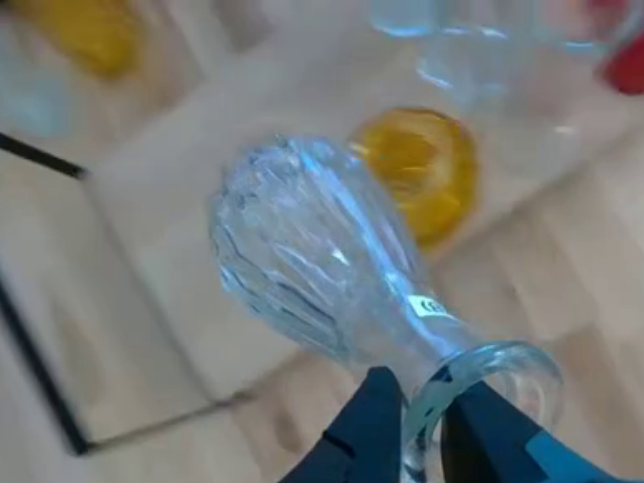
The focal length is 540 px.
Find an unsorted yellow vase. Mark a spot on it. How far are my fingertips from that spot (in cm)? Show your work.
Where the fingertips would meet: at (417, 390), depth: about 10.9 cm
Unsorted yellow vase: at (414, 143), depth: about 25.9 cm
Forward = object depth - fingertip depth = 25.9 - 10.9 = 15.0 cm
Right of the fingertips: about 1.3 cm
Down from the fingertips: about -9.3 cm
Straight-line distance = sqrt(forward^2 + right^2 + down^2) = sqrt(15.0^2 + 1.3^2 + (-9.3)^2) = 17.7 cm
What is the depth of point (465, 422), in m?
0.08
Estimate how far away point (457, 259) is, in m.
0.39
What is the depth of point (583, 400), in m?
0.37
